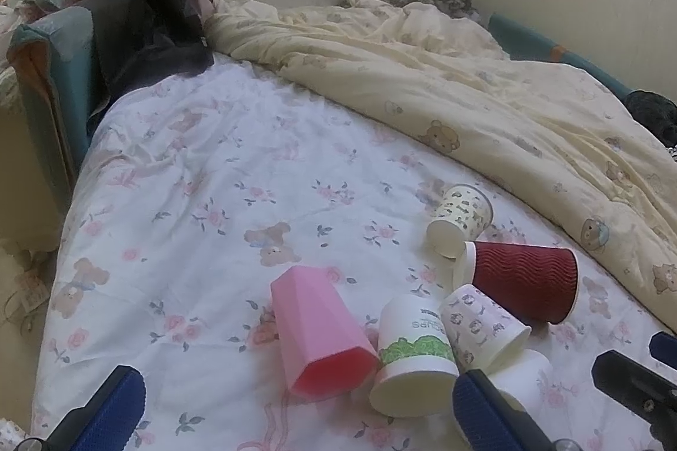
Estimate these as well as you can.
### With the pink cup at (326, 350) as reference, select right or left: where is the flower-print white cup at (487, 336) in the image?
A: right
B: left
A

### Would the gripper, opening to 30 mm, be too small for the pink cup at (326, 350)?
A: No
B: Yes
B

